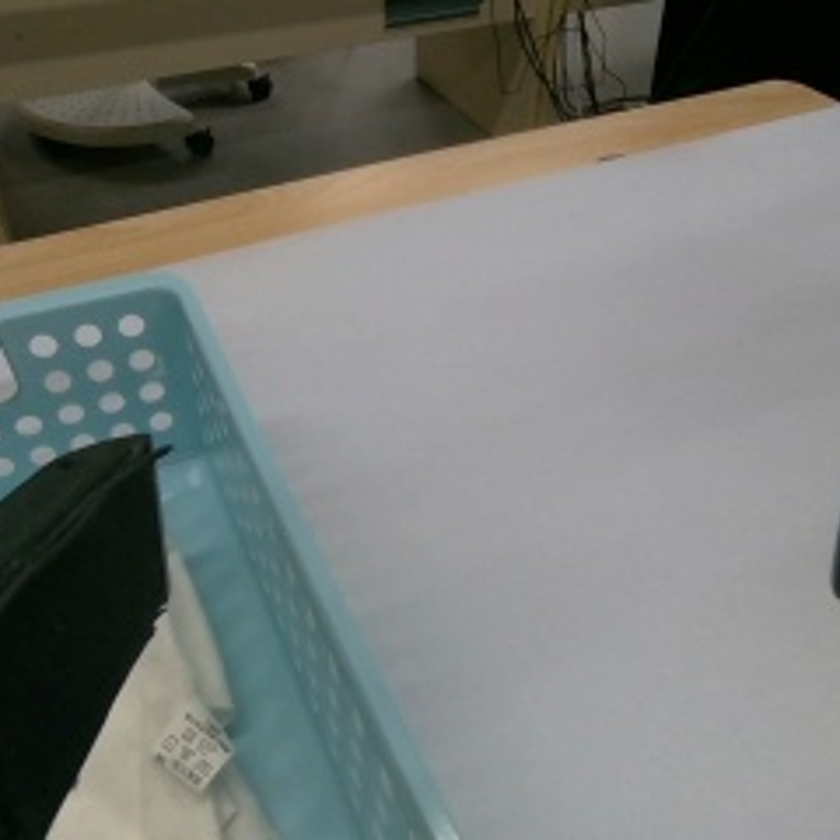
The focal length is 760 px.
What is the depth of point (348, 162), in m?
1.756
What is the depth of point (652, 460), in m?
0.325
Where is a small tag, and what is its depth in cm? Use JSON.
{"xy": [190, 747], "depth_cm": 20.6}
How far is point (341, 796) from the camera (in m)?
0.223
